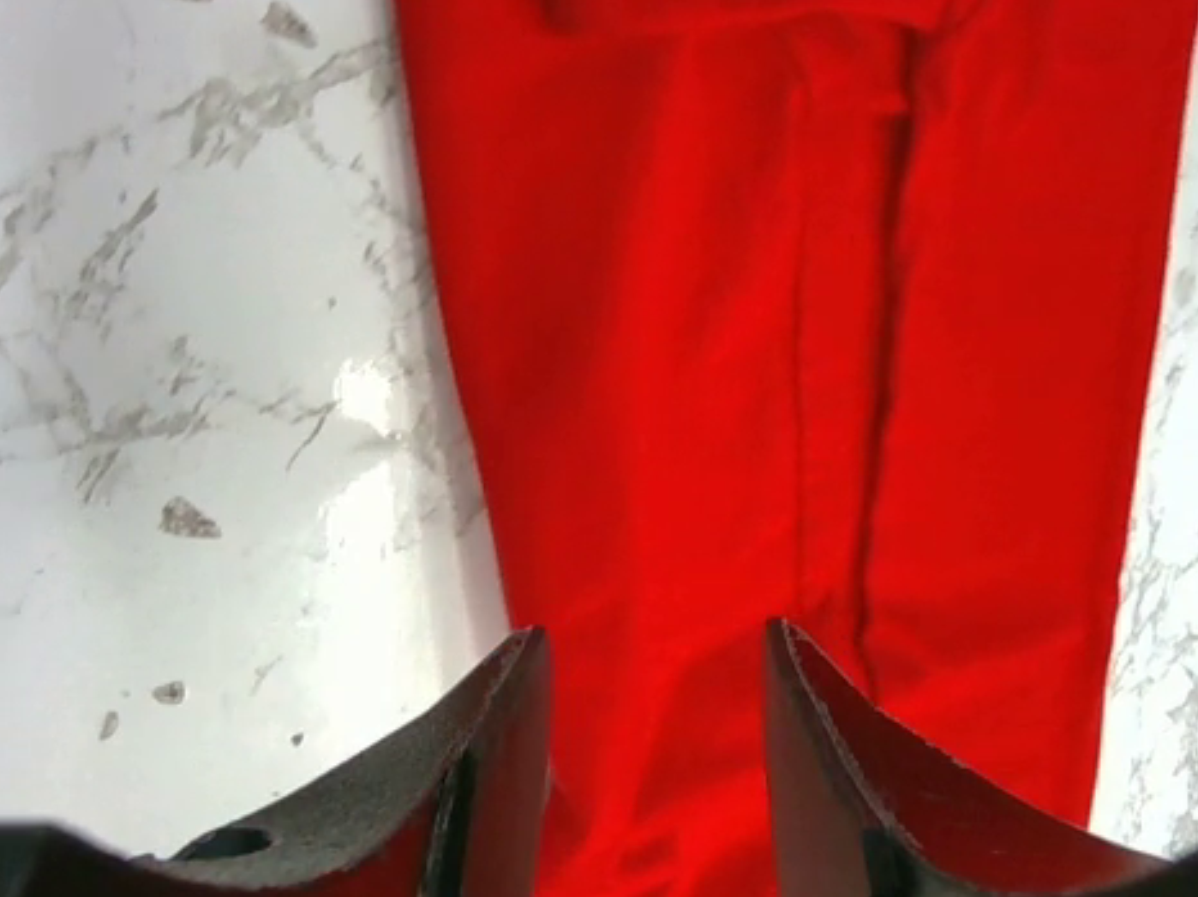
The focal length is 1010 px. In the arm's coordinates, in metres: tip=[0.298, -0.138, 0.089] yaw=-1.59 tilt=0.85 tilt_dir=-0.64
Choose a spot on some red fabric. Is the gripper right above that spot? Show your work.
Red fabric: at (798, 186)
Going straight down, the gripper lands at: (446, 544)
Error right in the image ≈ 0.088 m
Error up in the image ≈ 0.077 m
Image right, in the arm's axes = (cos(yaw), sin(yaw)) = (cos(-1.59), sin(-1.59)) = (-0.019, -1.000)
Image up, in the arm's axes = (-sin(yaw), cos(yaw)) = (1.000, -0.019)
Move = error right × image right + error up × image up = 0.088 × (-0.019, -1.000) + 0.077 × (1.000, -0.019) = (0.075, -0.089) m
Target = tip + move = (0.298, -0.138) + (0.075, -0.089) = (0.373, -0.227) m
Distance to move = √(0.075² + (-0.089)²) = 0.116 m
Lined up (within 0.02 m)? 0.116 ≥ 0.02, so no
